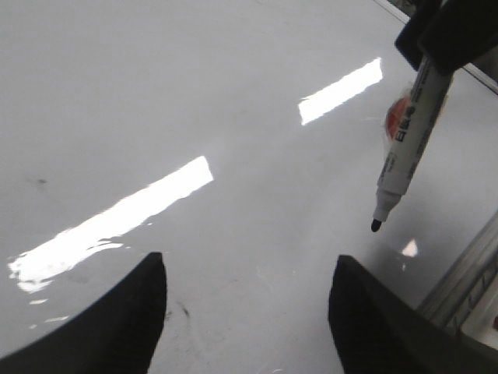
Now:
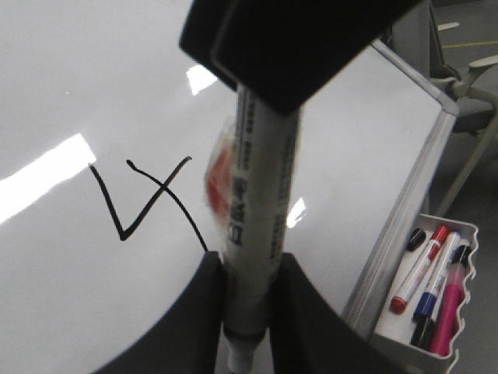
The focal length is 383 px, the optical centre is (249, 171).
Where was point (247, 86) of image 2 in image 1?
moved
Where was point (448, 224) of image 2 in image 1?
out of view
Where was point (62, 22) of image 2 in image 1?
[241, 67]
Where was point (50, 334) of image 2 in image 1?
[238, 250]
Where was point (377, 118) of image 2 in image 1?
[483, 145]
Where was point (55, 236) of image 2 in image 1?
[240, 197]
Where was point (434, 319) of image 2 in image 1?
out of view
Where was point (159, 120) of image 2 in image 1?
[300, 133]
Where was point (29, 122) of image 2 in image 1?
[224, 129]
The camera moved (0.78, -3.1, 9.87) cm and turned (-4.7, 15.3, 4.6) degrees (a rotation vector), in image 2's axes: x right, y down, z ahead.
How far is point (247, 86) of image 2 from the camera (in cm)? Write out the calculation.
In image 1: it moved, so can't triangulate
Depth ≈ 7.8 cm
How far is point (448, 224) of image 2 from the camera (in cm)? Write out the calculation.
In image 1: out of view, so can't triangulate
Depth ≈ 50.6 cm
